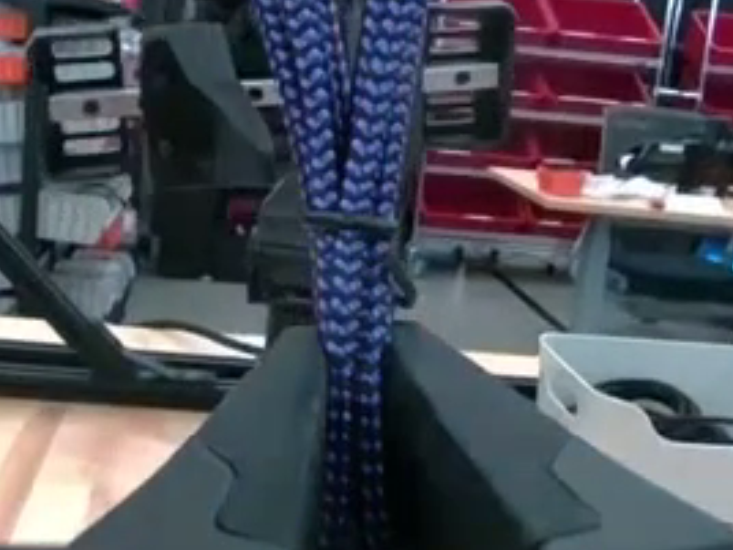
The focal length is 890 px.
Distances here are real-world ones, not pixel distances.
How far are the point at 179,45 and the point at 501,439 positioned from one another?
0.24m

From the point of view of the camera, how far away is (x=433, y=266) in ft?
13.89

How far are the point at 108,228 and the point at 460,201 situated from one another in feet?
5.90

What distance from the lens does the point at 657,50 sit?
4147 millimetres

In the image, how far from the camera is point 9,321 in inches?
30.32

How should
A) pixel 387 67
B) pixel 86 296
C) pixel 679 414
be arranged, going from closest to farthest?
pixel 387 67 < pixel 679 414 < pixel 86 296

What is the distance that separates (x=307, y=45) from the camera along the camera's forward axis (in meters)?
0.09

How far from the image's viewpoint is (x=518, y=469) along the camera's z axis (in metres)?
0.07

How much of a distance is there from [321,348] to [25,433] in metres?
0.55

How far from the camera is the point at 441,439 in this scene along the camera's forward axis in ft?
0.26

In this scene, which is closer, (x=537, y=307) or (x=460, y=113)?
(x=460, y=113)

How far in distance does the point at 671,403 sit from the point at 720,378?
0.06 m

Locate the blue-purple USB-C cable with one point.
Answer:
(335, 39)

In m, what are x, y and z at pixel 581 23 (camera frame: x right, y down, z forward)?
(0.952, -1.139, 4.052)

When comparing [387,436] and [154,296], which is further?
[154,296]

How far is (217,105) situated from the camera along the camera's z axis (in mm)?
278

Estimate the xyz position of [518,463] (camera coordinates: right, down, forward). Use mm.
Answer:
(12, 15, 73)

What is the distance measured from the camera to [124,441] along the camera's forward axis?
59.2 centimetres
